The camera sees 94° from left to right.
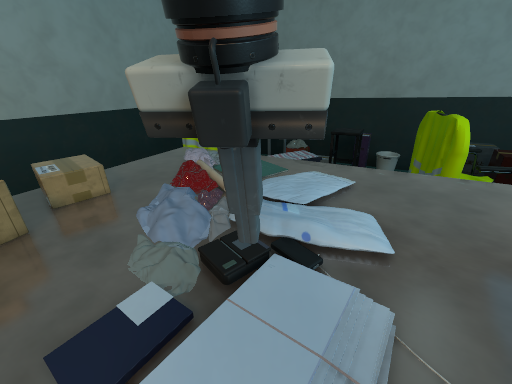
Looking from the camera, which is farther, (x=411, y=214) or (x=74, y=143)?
(x=74, y=143)

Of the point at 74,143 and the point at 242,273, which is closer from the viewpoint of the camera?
the point at 242,273

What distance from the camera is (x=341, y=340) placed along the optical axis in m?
0.290

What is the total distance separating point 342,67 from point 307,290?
3610mm

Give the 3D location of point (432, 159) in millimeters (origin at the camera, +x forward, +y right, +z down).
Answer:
(1592, 1184, -218)

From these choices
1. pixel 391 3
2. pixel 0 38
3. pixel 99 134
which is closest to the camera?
pixel 0 38

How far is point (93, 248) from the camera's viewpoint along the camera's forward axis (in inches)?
20.47

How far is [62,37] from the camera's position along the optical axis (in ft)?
6.493

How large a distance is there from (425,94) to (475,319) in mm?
3422

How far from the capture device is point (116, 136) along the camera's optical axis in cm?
250.3

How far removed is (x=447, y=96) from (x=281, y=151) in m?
2.308

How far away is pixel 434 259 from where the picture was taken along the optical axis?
45.6cm

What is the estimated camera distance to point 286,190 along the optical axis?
73.3 cm

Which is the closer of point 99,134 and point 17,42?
point 17,42

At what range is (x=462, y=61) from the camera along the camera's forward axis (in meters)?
2.658

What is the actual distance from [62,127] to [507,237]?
281.7 centimetres

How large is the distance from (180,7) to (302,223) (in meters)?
0.445

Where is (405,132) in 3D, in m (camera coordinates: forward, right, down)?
(3.160, 1.991, -0.792)

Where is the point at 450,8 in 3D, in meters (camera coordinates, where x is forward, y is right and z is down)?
(2.558, 2.096, -1.978)

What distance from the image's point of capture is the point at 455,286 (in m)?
0.394

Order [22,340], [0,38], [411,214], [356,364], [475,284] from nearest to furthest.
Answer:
[356,364] → [22,340] → [475,284] → [411,214] → [0,38]

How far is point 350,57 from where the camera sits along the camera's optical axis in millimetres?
3164

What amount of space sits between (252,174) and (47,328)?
1.300ft
